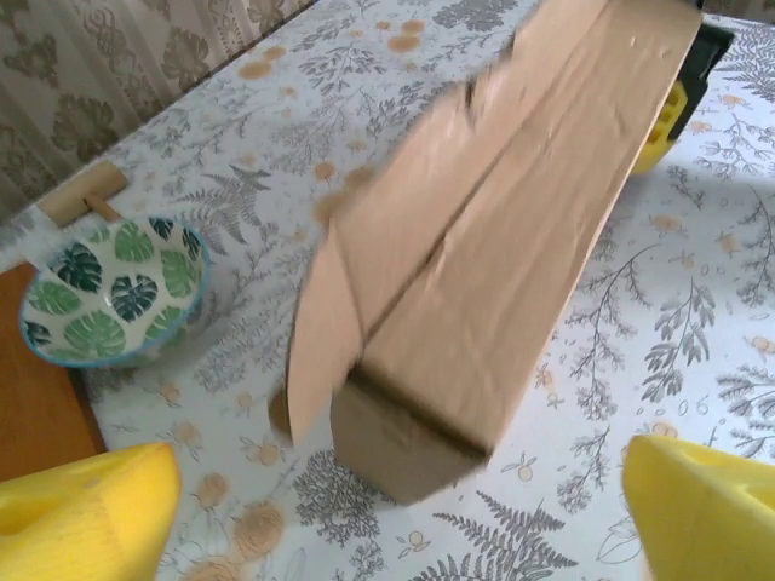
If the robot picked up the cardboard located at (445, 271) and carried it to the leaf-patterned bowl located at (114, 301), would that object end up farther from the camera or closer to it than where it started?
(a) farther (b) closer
a
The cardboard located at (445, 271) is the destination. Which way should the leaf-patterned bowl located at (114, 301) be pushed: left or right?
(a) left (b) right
b
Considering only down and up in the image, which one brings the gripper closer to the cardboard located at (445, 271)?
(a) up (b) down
a
